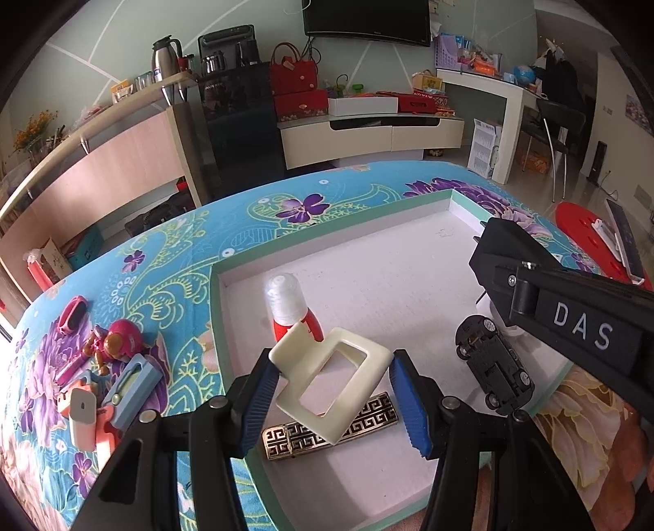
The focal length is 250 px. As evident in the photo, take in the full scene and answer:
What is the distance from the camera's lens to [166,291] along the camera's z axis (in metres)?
0.233

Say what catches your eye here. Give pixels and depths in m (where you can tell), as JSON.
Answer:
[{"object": "red handbag", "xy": [293, 73], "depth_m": 0.984}, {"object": "low cream tv cabinet", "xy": [370, 136], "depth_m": 1.225}, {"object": "long curved wooden counter", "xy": [102, 163]}, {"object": "flat television", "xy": [366, 18]}]

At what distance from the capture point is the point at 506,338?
0.161 m

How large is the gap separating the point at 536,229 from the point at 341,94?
153.9 cm

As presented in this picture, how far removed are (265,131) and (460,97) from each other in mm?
1703

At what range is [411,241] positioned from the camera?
254 millimetres

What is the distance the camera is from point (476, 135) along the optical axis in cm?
126.6

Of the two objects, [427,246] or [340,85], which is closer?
[427,246]

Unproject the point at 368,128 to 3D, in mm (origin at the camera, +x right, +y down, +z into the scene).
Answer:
(205, -888, 1183)

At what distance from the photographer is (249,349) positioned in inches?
7.26

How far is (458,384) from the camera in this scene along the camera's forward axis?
15.1cm

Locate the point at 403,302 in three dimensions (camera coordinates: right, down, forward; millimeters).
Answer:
(59, 12, 202)

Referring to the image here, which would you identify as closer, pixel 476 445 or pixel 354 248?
pixel 476 445

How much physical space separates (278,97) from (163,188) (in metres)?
0.858

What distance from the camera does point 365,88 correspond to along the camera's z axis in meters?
1.288

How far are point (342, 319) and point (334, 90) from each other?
1627 mm

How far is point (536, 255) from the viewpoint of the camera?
0.309 ft
